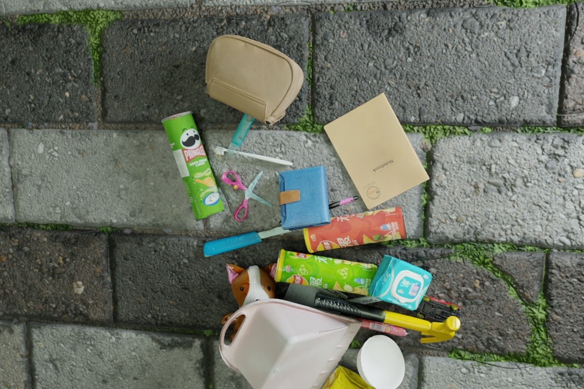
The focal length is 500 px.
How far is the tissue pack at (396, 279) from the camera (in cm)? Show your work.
Edges: (375, 273), (425, 294)
Physical span across the line of sight ≈ 11.3 cm
Span in the image = √((425 − 375)² + (294 − 273)²) = 54 px
Distance from the camera = focal length × physical span ÷ span in the image = 500 × 11.3 ÷ 54 = 104.6 cm
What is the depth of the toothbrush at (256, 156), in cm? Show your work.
Edges: (213, 149), (292, 165)
Physical span across the line of sight ≈ 17.9 cm
Span in the image = √((292 − 213)² + (165 − 149)²) = 81 px
Distance from the camera = focal length × physical span ÷ span in the image = 500 × 17.9 ÷ 81 = 110.5 cm
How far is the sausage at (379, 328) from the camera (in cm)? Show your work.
Edges: (360, 321), (407, 333)
Physical span across the line of sight ≈ 10.7 cm
Span in the image = √((407 − 360)² + (333 − 321)²) = 49 px
Distance from the camera = focal length × physical span ÷ span in the image = 500 × 10.7 ÷ 49 = 109.2 cm
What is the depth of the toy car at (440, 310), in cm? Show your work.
Edges: (419, 304), (459, 317)
Physical span across the line of sight ≈ 9.2 cm
Span in the image = √((459 − 419)² + (317 − 304)²) = 42 px
Distance from the camera = focal length × physical span ÷ span in the image = 500 × 9.2 ÷ 42 = 109.5 cm
